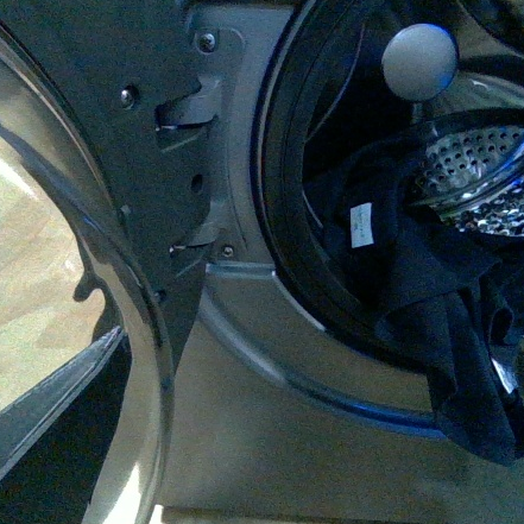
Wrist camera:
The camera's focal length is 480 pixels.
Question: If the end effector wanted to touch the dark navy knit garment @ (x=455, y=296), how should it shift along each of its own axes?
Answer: 13.2 cm right, 14.4 cm down, 22.7 cm forward

